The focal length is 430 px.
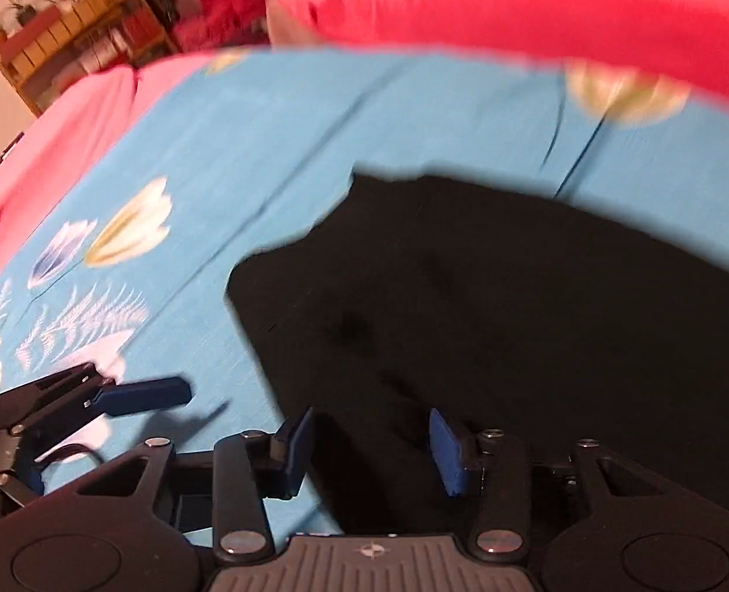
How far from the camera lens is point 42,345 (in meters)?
0.345

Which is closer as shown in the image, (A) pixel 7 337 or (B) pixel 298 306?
(B) pixel 298 306

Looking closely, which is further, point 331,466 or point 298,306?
point 298,306

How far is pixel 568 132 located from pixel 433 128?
0.341 feet

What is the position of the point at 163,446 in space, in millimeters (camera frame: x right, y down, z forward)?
(-43, 32, 82)

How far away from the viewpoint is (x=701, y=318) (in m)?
0.135

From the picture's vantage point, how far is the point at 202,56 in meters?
0.686

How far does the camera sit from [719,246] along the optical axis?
0.569ft

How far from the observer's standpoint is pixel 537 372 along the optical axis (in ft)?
0.499

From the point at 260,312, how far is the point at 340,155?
0.514 ft

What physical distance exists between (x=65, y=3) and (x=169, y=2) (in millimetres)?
664

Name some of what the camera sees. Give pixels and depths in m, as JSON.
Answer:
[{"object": "pants", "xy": [536, 310], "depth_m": 0.174}, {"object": "wooden shelf", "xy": [70, 42], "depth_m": 1.757}]

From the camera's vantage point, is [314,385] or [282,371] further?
[282,371]

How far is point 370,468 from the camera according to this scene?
0.145 m

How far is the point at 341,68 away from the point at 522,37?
45.7 cm

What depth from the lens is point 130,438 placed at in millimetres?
233

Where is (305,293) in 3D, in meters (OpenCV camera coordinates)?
(-0.033, -0.001, 0.245)

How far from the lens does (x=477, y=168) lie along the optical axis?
0.899 ft
